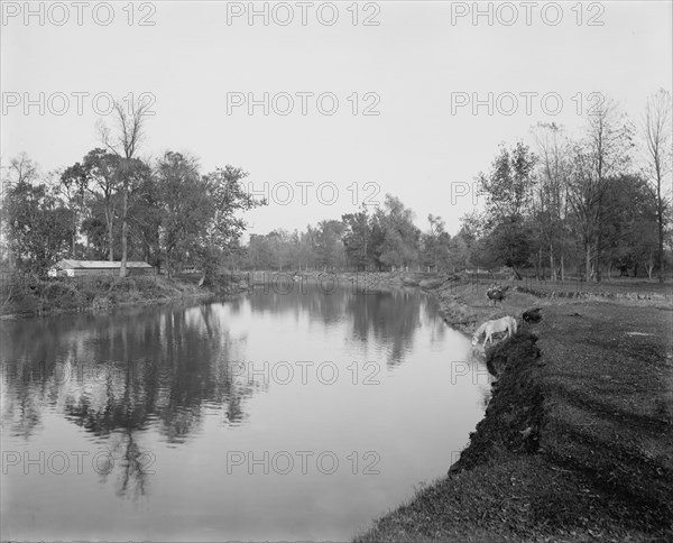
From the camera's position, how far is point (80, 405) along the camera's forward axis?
46.2 feet

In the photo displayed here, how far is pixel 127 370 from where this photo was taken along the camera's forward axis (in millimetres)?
18359

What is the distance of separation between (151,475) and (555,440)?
296 inches

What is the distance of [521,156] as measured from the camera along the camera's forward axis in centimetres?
4844

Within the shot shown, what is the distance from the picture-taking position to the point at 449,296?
172 feet

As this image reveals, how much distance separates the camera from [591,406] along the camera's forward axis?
9.49 m

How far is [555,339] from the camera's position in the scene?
52.3ft

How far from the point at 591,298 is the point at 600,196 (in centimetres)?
1475

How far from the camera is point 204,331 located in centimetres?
2903

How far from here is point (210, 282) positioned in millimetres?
63531

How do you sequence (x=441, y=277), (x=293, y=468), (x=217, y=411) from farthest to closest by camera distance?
(x=441, y=277)
(x=217, y=411)
(x=293, y=468)

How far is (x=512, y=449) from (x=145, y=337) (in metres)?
21.9

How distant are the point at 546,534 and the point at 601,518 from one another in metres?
0.77

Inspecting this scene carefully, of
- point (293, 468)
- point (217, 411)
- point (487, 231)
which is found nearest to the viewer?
point (293, 468)

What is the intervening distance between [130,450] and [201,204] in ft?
164

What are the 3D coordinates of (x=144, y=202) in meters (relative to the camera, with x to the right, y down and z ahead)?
(-22.32, -8.00, 57.94)

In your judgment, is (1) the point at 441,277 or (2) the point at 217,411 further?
(1) the point at 441,277

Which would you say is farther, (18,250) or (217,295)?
(217,295)

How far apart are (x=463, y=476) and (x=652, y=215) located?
52623 millimetres

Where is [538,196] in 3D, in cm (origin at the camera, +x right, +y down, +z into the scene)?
(1949, -718, 4806)

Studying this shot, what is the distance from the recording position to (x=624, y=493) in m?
6.50

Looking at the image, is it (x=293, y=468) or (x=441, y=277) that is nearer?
(x=293, y=468)

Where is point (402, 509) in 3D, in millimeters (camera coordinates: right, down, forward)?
(951, 3455, 7238)
